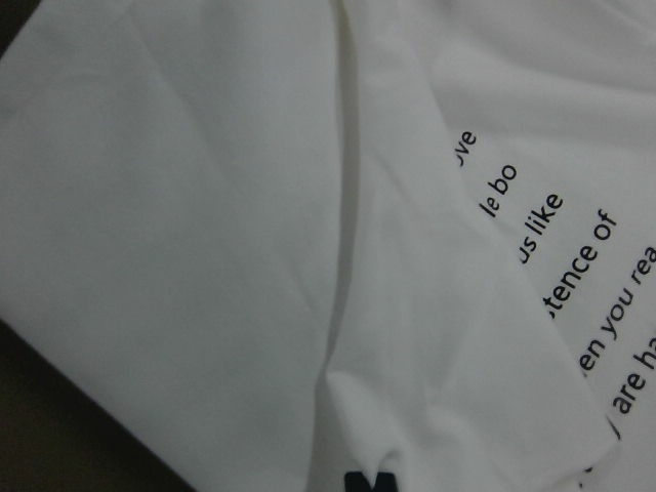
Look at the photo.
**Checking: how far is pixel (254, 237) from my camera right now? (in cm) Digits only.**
16.9

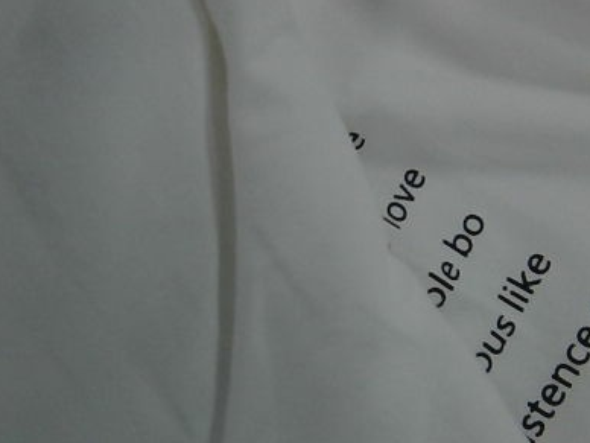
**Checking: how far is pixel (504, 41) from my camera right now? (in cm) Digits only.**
23.8

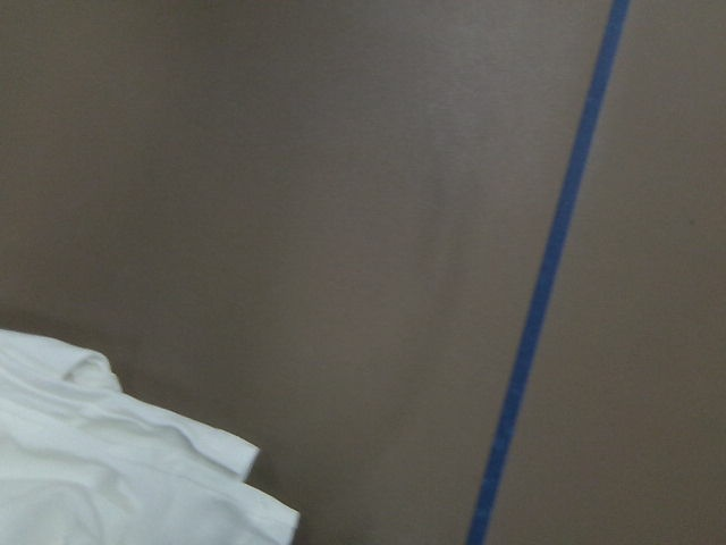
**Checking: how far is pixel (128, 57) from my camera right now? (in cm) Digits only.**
28.7

